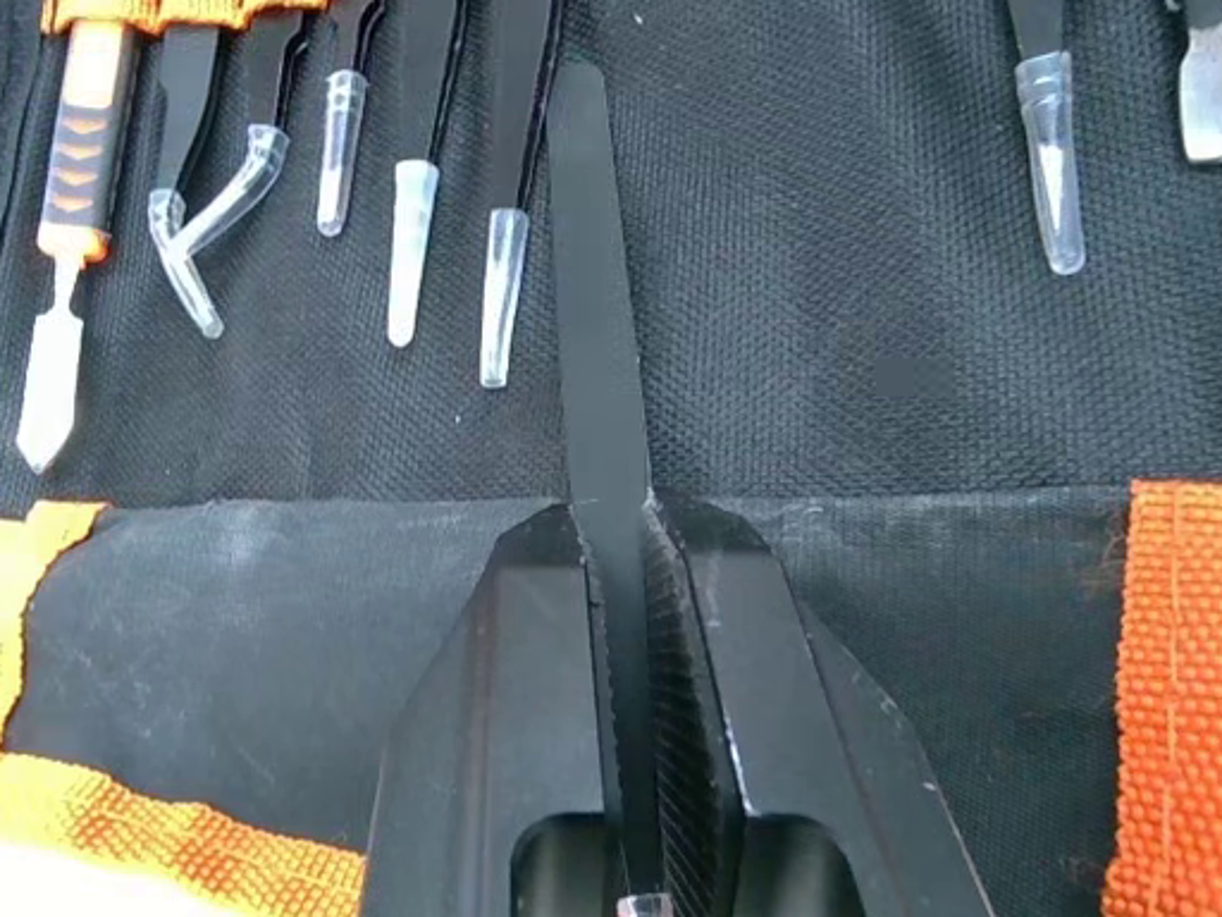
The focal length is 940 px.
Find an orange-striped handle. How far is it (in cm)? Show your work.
Pixel: (99, 63)
Edges: (53, 136), (121, 146)
Span in the image = sqrt((121 - 53)^2 + (146 - 136)^2) = 69 px
Real span: about 1.1 cm
Distance from the camera = focal length * real span / span in the image = 940 * 1.1 / 69 = 15.0 cm
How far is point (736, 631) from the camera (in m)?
0.069
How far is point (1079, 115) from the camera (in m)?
0.105
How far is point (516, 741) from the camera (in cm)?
6.2
